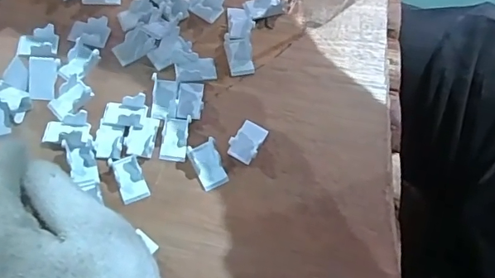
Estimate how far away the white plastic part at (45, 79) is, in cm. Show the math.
Opposite edges: (43, 57), (43, 101)
Physical size ≈ 3.1 cm
Apparent size = 101 − 57 = 44 px
Focal length ≈ 460 px
Depth = focal length × physical size ÷ apparent size = 460 × 3.1 ÷ 44 = 32.4 cm
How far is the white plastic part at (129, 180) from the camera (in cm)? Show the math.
Opposite edges: (122, 157), (137, 201)
Physical size ≈ 3.1 cm
Apparent size = √((137 − 122)² + (201 − 157)²) = 46 px
Depth = focal length × physical size ÷ apparent size = 460 × 3.1 ÷ 46 = 31.0 cm
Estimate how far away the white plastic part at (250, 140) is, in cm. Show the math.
Opposite edges: (256, 123), (235, 160)
Physical size ≈ 2.9 cm
Apparent size = √((256 − 235)² + (160 − 123)²) = 43 px
Depth = focal length × physical size ÷ apparent size = 460 × 2.9 ÷ 43 = 31.0 cm
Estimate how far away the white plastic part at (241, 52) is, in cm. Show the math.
Opposite edges: (227, 33), (233, 77)
Physical size ≈ 3.3 cm
Apparent size = √((233 − 227)² + (77 − 33)²) = 44 px
Depth = focal length × physical size ÷ apparent size = 460 × 3.3 ÷ 44 = 34.5 cm
